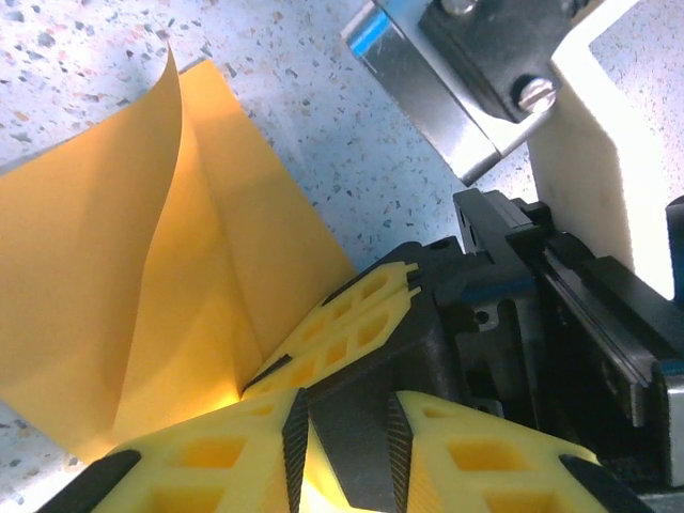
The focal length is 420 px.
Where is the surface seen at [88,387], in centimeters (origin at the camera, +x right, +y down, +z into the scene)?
(-6.6, 3.4, 10.7)

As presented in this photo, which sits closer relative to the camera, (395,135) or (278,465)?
(278,465)

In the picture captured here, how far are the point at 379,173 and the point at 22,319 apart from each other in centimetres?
12.2

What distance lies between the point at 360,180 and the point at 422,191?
0.108ft

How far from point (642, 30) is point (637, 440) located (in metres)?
0.36

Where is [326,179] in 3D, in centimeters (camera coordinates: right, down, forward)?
(-0.6, -2.8, 15.0)

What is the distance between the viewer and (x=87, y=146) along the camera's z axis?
0.355ft

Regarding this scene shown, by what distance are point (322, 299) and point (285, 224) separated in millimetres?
29

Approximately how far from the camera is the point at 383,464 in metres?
0.10

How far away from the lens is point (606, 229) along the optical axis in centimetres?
8.5

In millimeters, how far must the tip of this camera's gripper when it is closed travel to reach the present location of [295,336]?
45

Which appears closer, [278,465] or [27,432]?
[278,465]

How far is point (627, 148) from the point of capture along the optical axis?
0.07 meters

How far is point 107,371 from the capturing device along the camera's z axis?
11.0cm

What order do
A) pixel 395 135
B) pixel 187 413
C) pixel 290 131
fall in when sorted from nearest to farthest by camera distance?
1. pixel 187 413
2. pixel 290 131
3. pixel 395 135

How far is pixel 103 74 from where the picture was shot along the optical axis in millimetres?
111

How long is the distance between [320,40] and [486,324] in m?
0.12

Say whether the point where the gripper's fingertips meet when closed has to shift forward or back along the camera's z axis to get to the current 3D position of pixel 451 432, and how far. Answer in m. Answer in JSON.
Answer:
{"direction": "back", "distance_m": 0.024}

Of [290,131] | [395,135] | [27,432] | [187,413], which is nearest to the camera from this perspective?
[27,432]

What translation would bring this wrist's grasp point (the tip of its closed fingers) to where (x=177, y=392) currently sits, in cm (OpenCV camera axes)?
(-4.9, 0.5, 2.6)

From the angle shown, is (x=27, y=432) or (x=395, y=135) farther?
(x=395, y=135)

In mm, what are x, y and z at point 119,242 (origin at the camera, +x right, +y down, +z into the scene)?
(-60, -4, 112)

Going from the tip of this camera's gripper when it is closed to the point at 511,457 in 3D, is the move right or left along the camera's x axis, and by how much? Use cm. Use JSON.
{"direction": "right", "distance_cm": 2.6}

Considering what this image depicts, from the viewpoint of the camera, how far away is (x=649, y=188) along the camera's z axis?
74 mm

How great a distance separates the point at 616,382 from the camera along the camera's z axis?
0.223 ft

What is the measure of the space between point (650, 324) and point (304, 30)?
137 millimetres

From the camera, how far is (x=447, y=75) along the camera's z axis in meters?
0.07
